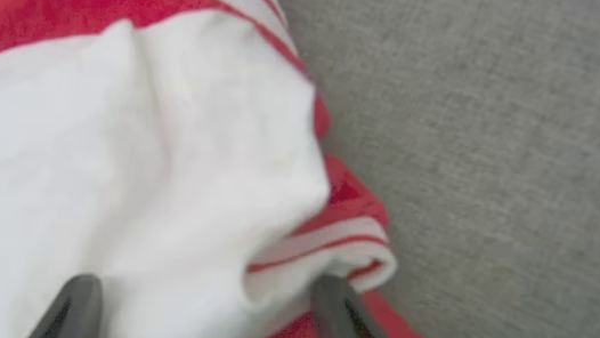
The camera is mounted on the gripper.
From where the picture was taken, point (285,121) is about 0.107 m away.
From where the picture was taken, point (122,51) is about 0.111 m away.
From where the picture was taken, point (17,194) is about 0.112 m away.
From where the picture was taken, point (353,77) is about 0.160 m away.
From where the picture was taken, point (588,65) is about 0.153 m away.
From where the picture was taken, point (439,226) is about 0.146 m away.
